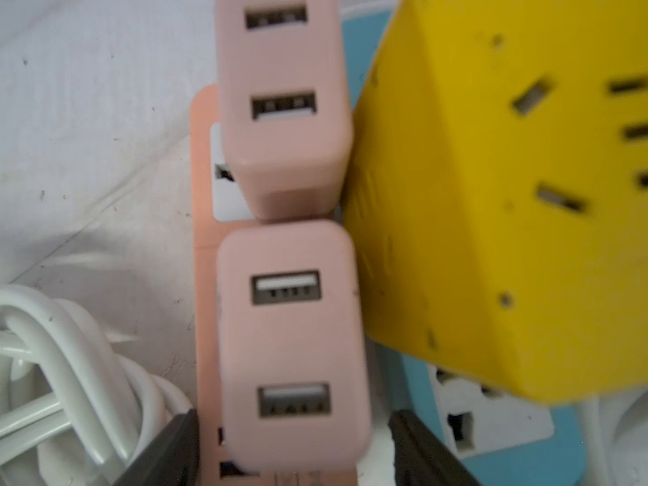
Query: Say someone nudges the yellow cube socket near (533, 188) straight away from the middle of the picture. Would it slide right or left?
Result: right
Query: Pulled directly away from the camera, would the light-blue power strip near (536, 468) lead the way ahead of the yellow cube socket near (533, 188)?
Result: yes
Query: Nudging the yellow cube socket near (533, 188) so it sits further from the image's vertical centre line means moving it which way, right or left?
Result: right
